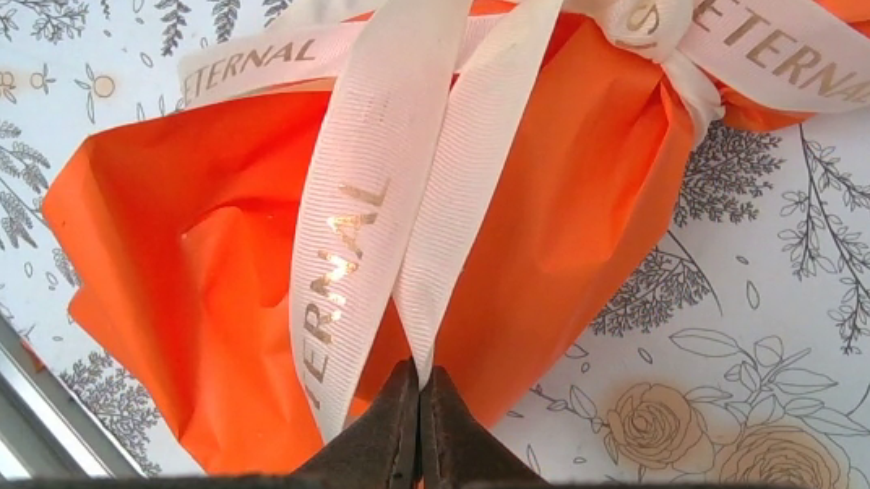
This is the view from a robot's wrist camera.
my fingertips and the ribbon at <379, 202>: how far apart in inches?
2 inches
